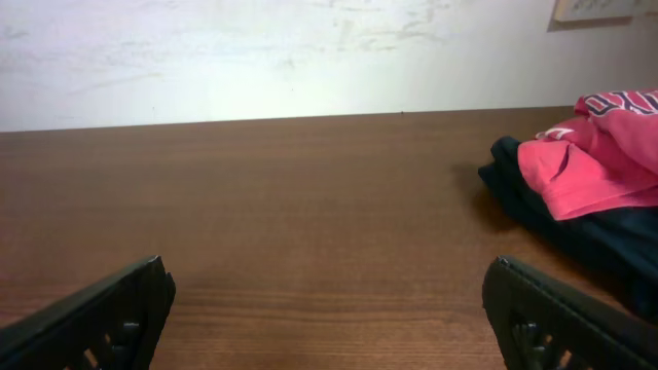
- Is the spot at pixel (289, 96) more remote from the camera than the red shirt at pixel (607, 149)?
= Yes.
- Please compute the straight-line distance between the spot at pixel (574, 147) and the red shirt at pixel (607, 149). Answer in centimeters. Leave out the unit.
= 2.5
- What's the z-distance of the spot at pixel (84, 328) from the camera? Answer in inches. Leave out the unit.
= 2.5
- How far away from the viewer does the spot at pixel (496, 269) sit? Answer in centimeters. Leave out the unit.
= 9.1
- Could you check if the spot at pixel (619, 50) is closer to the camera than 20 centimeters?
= No.
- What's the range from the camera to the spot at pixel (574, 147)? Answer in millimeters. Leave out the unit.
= 311
